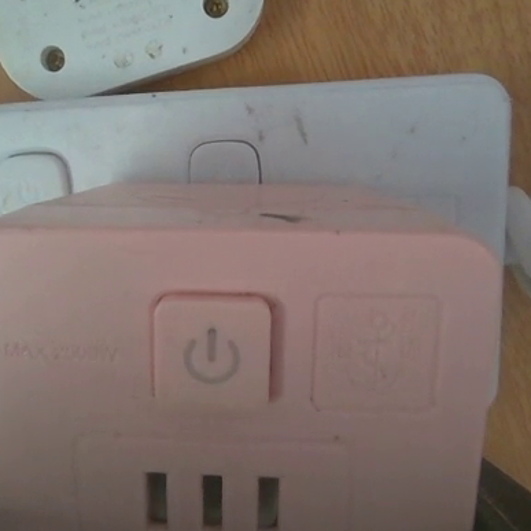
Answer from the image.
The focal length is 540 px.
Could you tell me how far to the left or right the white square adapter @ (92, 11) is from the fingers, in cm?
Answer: 3.0 cm left.
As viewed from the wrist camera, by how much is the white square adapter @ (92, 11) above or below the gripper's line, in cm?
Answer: 6.8 cm up.
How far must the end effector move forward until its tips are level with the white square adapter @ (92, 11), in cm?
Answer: 6.3 cm.
